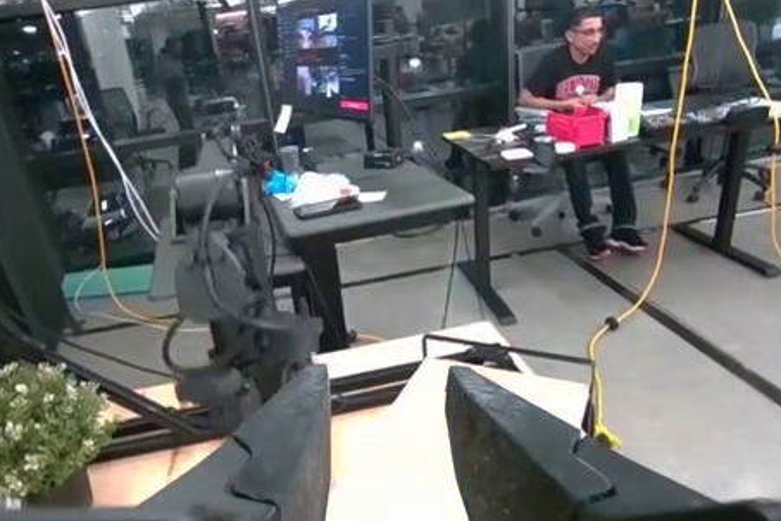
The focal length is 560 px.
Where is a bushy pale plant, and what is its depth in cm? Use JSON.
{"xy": [31, 426], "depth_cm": 64.3}
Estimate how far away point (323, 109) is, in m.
1.436
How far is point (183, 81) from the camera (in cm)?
373.7
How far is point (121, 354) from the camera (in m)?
3.047
